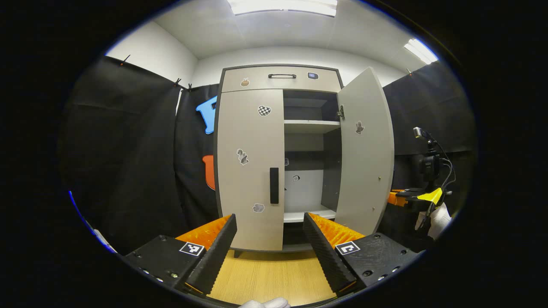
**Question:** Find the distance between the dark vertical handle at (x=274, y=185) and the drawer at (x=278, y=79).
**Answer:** roughly 46.3 cm

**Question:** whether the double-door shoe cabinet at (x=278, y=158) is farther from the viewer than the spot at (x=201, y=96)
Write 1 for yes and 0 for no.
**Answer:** 0

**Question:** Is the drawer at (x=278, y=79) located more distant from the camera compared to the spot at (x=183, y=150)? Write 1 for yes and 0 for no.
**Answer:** 0

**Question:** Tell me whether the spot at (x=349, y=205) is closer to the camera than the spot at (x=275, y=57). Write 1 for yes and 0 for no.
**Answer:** 1

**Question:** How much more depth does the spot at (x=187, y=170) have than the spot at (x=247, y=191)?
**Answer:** The spot at (x=187, y=170) sits 39.8 cm further back.

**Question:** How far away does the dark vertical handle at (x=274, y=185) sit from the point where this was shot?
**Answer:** Approximately 44.6 cm.

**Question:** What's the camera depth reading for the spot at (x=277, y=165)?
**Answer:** Roughly 46.8 cm from the viewpoint.

